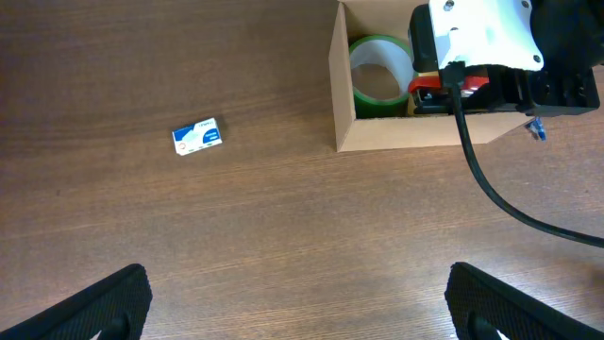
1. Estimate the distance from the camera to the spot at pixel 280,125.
The spot at pixel 280,125 sits about 39 cm away.
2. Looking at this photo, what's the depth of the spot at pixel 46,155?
The spot at pixel 46,155 sits about 37 cm away.
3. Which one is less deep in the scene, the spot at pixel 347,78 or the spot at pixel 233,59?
The spot at pixel 347,78, by the look of it.
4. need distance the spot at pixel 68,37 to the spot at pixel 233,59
About 23 cm, straight-line.
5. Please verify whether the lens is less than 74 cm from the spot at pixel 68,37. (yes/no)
Yes
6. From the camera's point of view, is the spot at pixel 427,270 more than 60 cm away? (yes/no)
No
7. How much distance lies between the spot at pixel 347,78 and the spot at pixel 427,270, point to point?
My estimate is 23 cm.
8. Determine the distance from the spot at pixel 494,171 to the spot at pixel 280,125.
About 27 cm apart.
